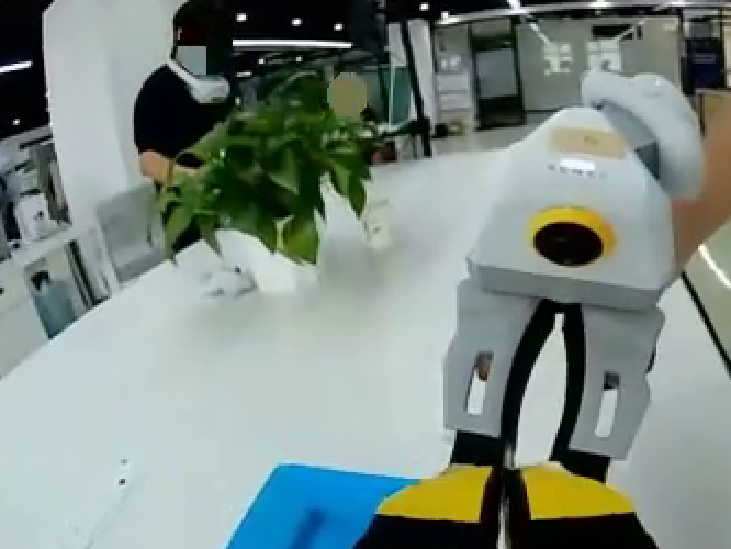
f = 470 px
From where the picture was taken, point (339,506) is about 321 millimetres away.
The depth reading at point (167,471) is 424 millimetres.
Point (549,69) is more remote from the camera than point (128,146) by 2339 millimetres.
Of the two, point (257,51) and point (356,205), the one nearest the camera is point (356,205).
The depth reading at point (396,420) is 428 millimetres.
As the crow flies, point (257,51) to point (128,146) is 2768 millimetres.
